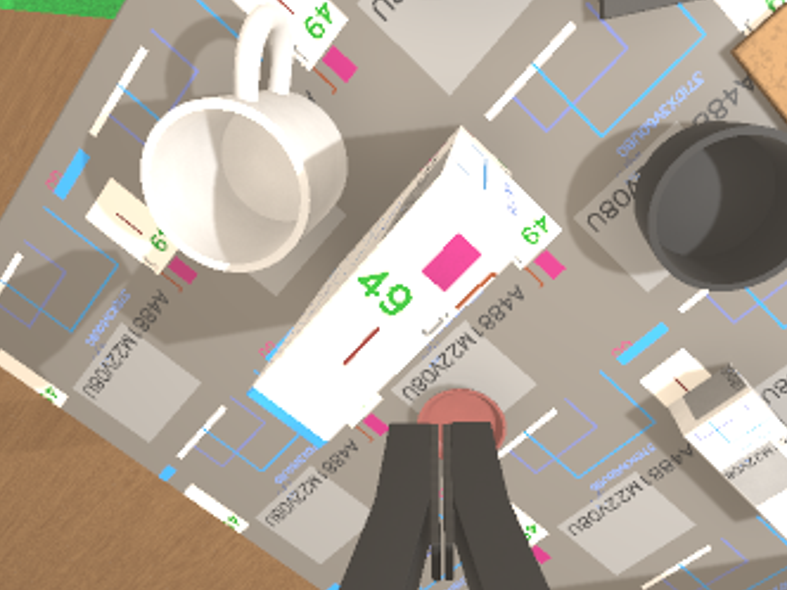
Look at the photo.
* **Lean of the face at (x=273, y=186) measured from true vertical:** 90°
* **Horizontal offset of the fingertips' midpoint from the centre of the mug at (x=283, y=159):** 10.6 centimeters
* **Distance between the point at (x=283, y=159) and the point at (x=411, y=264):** 16.1 centimeters
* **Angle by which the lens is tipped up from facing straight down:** 23°
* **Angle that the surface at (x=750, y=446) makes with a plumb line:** 90°
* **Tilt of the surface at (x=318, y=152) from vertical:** 1°
